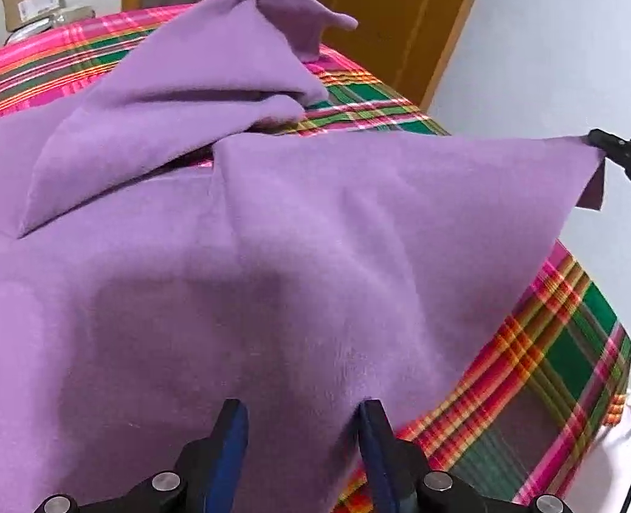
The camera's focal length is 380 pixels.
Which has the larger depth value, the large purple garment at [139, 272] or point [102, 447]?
large purple garment at [139, 272]
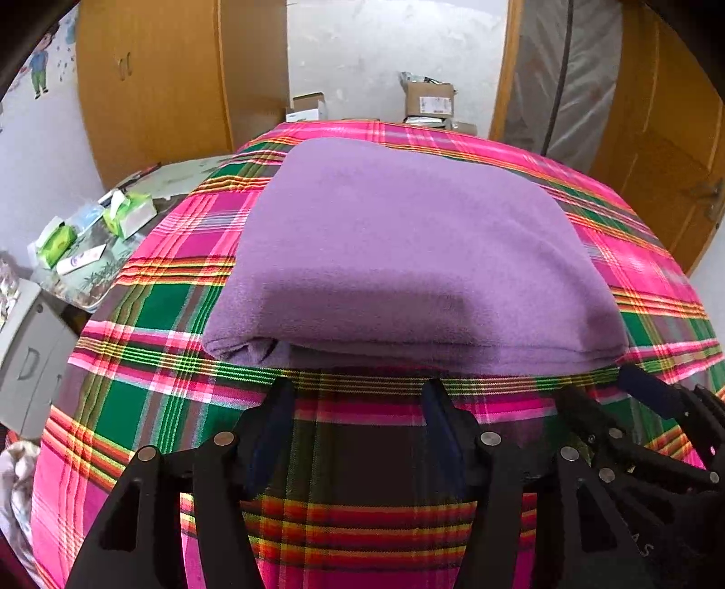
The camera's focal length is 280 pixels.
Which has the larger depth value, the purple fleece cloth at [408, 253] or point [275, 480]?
purple fleece cloth at [408, 253]
